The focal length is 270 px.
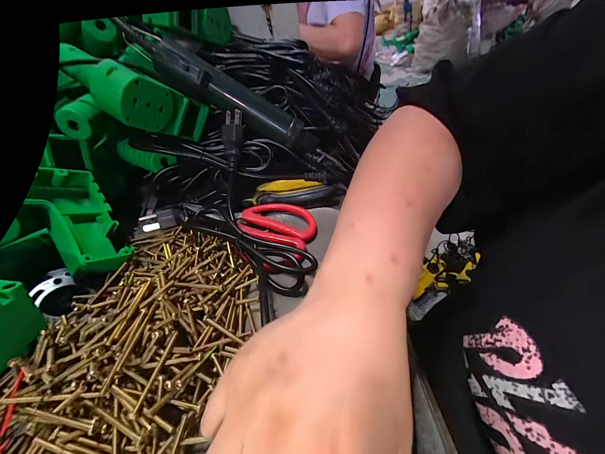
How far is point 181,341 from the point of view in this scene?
0.209 metres

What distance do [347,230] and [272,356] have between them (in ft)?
0.291

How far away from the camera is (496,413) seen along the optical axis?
0.155 meters

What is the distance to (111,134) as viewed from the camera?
0.353 meters

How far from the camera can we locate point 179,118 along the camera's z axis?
0.322m

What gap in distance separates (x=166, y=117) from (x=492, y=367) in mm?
374

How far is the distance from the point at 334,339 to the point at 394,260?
56 mm

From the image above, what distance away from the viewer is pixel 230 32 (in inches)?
16.26

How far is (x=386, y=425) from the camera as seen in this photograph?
10.7cm

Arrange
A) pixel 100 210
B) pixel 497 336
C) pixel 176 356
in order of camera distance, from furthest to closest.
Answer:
pixel 100 210, pixel 176 356, pixel 497 336

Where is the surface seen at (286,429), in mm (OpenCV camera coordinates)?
(-6, 78, 102)

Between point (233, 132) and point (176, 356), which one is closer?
point (176, 356)

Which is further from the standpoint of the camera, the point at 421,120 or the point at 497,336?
the point at 421,120

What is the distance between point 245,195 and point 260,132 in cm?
8.4

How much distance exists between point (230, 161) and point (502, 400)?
30.1cm

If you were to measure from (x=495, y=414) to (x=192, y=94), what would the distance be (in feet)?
1.312

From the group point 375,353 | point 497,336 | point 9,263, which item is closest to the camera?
point 375,353

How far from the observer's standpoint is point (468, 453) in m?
0.212

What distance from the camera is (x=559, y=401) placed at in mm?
130

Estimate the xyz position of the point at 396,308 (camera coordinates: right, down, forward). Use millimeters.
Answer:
(48, 42, 136)

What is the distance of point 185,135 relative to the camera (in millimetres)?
349

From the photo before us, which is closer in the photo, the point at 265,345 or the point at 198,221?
the point at 265,345

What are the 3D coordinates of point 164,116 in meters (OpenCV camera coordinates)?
(-0.157, -0.126, 0.302)
